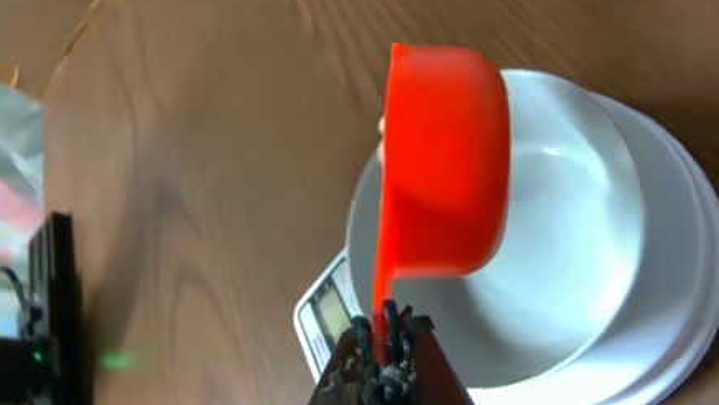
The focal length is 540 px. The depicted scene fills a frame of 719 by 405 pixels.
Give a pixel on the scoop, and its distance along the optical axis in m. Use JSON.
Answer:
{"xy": [446, 163], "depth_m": 0.112}

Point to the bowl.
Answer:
[599, 272]

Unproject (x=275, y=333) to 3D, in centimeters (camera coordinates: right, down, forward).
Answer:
(-5.6, 8.8, 36.5)

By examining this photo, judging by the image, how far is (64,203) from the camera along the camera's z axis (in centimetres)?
67.9

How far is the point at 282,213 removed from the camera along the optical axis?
1.299 feet

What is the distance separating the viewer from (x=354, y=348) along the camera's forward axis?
0.092m

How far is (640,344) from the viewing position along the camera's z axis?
0.617 feet

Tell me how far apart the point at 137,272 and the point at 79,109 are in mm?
358

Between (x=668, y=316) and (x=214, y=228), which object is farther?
(x=214, y=228)

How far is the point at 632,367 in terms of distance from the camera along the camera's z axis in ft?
0.620

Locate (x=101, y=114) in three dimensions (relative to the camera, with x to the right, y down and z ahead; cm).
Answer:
(-33.3, -11.4, 69.0)

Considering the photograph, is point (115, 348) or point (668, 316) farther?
point (115, 348)

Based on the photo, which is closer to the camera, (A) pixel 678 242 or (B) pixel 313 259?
(A) pixel 678 242

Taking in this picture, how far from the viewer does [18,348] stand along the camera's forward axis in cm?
50.3

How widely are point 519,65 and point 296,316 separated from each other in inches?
7.92

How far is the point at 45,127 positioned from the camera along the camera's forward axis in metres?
0.828

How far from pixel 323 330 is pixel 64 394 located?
0.325 metres

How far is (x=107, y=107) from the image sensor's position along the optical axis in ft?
2.235

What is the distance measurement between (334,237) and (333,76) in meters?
0.129
